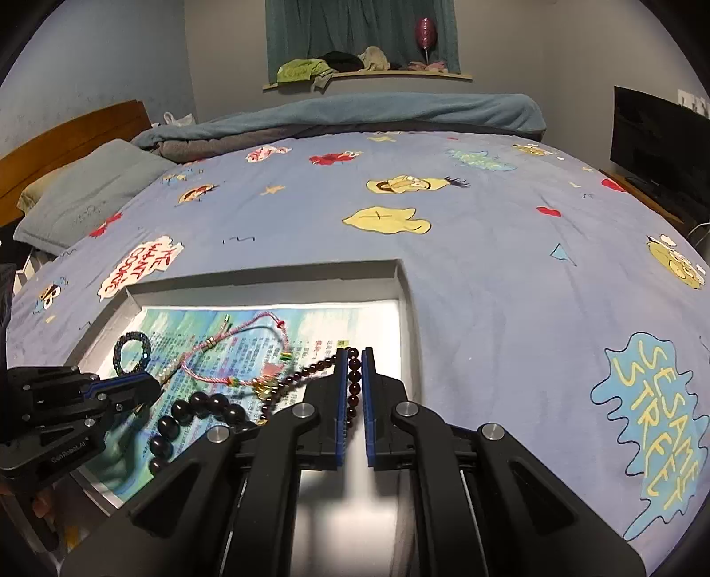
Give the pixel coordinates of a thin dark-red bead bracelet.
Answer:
(310,373)

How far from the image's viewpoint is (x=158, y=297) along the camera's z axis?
227mm

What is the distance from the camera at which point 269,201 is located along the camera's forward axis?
41.4 centimetres

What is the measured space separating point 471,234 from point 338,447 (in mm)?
255

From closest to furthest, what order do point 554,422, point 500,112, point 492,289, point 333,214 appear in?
point 554,422
point 492,289
point 333,214
point 500,112

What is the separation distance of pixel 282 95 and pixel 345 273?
2202 mm

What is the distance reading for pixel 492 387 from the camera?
0.13 m

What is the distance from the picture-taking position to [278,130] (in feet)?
2.91

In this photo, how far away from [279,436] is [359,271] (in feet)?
0.44

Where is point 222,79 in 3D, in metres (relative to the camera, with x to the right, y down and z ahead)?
(-1.051, -1.726, 1.536)

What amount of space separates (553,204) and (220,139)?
112.7cm

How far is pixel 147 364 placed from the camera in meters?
0.18

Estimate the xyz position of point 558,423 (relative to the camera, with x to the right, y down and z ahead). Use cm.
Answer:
(11.3, 7.3, 10.4)

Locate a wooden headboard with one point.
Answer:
(66, 133)

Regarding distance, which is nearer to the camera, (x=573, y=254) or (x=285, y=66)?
(x=573, y=254)

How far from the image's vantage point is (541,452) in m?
0.10

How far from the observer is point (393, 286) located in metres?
0.19

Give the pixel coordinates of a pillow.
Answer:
(88, 191)

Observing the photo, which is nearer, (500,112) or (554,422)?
(554,422)

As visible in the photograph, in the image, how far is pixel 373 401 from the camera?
8.3cm
